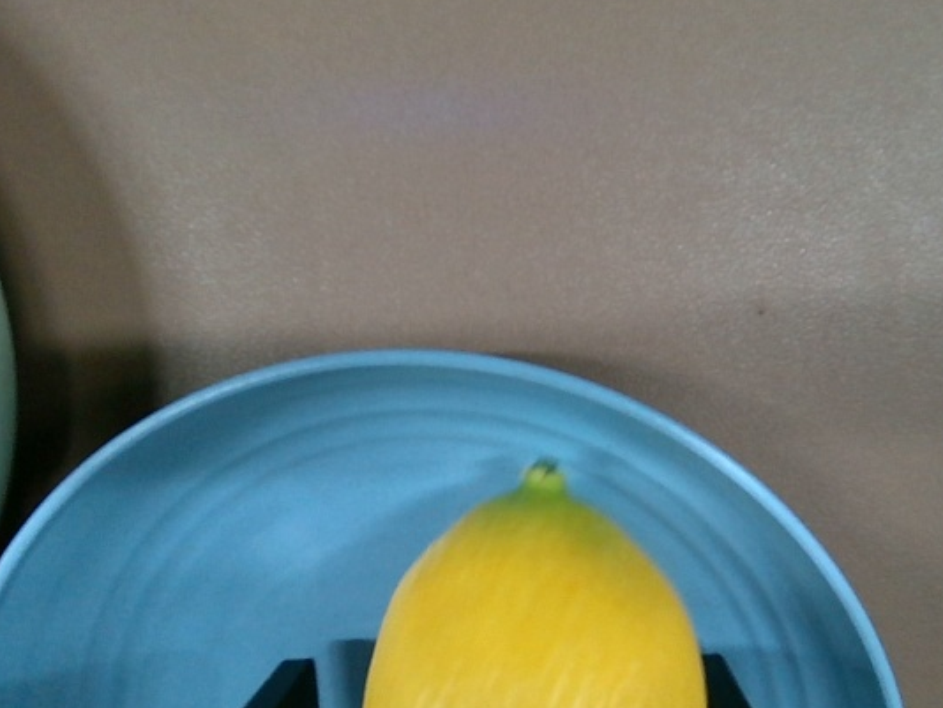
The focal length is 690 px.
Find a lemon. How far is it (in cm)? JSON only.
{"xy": [534, 675], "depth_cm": 9.6}
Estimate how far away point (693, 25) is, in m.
0.14
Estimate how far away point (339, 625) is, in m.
0.15
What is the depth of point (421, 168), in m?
0.14
